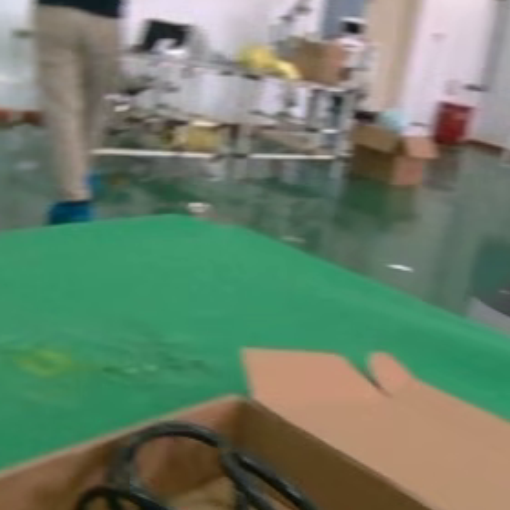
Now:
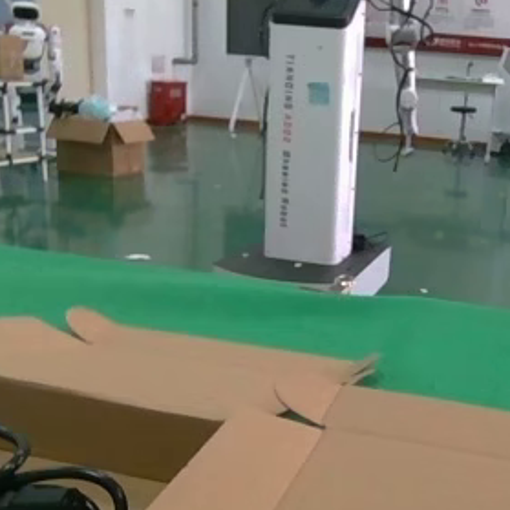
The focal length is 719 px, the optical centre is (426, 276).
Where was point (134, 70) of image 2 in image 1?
[430, 90]
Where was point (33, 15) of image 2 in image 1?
[358, 30]
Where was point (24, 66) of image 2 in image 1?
[340, 74]
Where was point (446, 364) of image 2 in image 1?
out of view
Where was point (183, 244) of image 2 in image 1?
[441, 263]
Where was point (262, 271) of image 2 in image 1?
out of view
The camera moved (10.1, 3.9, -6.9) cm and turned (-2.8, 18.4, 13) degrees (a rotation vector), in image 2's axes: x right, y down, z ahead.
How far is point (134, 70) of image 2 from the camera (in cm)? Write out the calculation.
In image 1: (430, 90)
Lens distortion: small
Without the rotation = (430, 90) rotated by (2.8, -18.4, -13) degrees = (141, 71)
Disparity in x = 141 - 134 = 7 px, too small to triangulate
Depth by eye: about 654.3 cm
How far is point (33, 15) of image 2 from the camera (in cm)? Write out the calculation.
In image 1: (358, 30)
Lens distortion: small
Without the rotation = (358, 30) rotated by (2.8, -18.4, -13) degrees = (39, 15)
Disparity in x = 39 - 33 = 6 px, too small to triangulate
Depth by eye: about 515.7 cm
